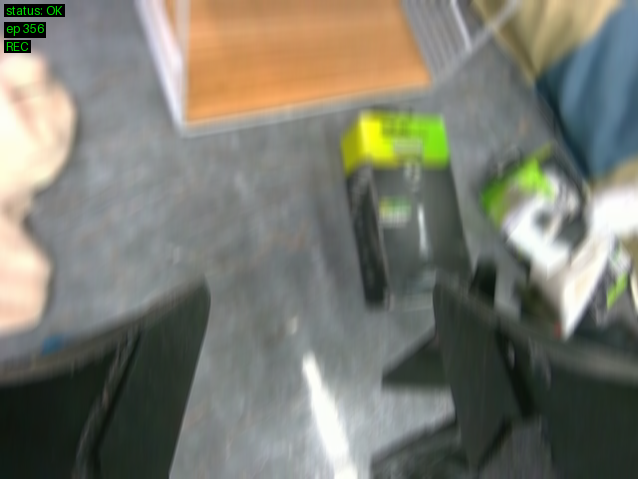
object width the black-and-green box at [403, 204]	11 centimetres
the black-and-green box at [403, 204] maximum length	18 centimetres
